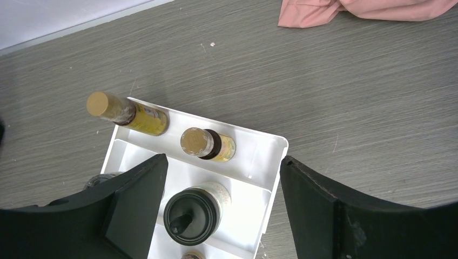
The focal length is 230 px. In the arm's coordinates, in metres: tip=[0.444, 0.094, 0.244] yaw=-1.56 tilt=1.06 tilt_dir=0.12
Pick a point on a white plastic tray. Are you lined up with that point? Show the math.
White plastic tray: at (247, 175)
Going straight down, the gripper lands at: (251, 168)
Gap right in the image ≈ -0.007 m
Gap up in the image ≈ -0.010 m
Image right, in the arm's axes = (cos(yaw), sin(yaw)) = (cos(-1.56), sin(-1.56)) = (0.011, -1.000)
Image up, in the arm's axes = (-sin(yaw), cos(yaw)) = (1.000, 0.011)
Move = gap right × image right + gap up × image up = -0.007 × (0.011, -1.000) + (-0.010) × (1.000, 0.011) = (-0.010, 0.007) m
Target = tip + move = (0.444, 0.094) + (-0.010, 0.007) = (0.434, 0.101) m
Length of the move = √((-0.010)² + 0.007²) = 0.012 m
Lined up (within 0.02 m)? 0.012 < 0.02, so yes
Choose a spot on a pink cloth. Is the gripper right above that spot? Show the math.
Pink cloth: at (304, 13)
Going straight down, the gripper lands at: (251, 168)
Gap right in the image ≈ 0.091 m
Gap up in the image ≈ 0.240 m
Image right, in the arm's axes = (cos(yaw), sin(yaw)) = (cos(-1.56), sin(-1.56)) = (0.011, -1.000)
Image up, in the arm's axes = (-sin(yaw), cos(yaw)) = (1.000, 0.011)
Move = gap right × image right + gap up × image up = 0.091 × (0.011, -1.000) + 0.240 × (1.000, 0.011) = (0.241, -0.088) m
Target = tip + move = (0.444, 0.094) + (0.241, -0.088) = (0.685, 0.006) m
Length of the move = √(0.241² + (-0.088)²) = 0.257 m
Lined up (within 0.02 m)? 0.257 ≥ 0.02, so no
